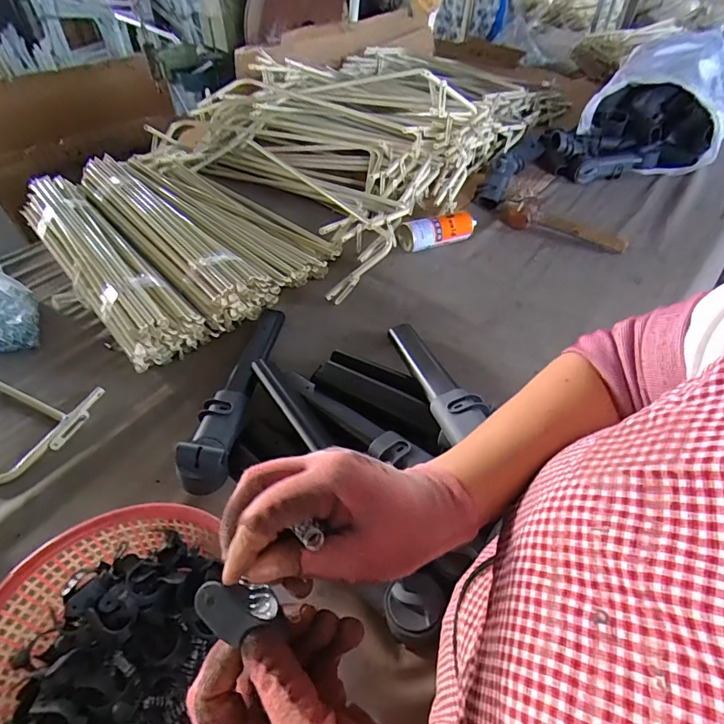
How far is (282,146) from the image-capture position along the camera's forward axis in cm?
131.0

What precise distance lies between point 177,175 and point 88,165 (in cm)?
20.7

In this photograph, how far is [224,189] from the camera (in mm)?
1218

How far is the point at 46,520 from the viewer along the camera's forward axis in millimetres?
651

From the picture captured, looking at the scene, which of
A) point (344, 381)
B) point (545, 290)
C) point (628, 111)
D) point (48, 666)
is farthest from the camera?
point (628, 111)

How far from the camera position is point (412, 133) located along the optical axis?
3.851 feet

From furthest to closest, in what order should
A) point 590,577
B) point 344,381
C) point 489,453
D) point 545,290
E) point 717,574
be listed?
1. point 545,290
2. point 344,381
3. point 489,453
4. point 590,577
5. point 717,574

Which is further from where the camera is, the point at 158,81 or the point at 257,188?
the point at 158,81

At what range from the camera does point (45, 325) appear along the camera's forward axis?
0.905 metres

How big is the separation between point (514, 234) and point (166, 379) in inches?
32.71

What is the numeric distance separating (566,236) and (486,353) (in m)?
0.474

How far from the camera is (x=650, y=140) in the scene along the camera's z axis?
1381 mm

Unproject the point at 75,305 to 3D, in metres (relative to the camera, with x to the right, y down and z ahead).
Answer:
(-0.579, -0.114, 0.928)

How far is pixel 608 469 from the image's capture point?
21.8 cm

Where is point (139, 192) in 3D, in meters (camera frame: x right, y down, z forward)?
(-0.530, -0.404, 1.092)

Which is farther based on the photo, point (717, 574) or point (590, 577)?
point (590, 577)

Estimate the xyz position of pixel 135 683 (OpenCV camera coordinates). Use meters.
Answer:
(-0.244, 0.345, 0.493)

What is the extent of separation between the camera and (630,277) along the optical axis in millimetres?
1007

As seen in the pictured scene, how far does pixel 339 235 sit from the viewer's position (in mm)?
1011

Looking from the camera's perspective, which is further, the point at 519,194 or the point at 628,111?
the point at 628,111

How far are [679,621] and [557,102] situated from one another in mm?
1966

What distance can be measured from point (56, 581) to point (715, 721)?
0.618m

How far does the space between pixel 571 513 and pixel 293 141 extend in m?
1.352
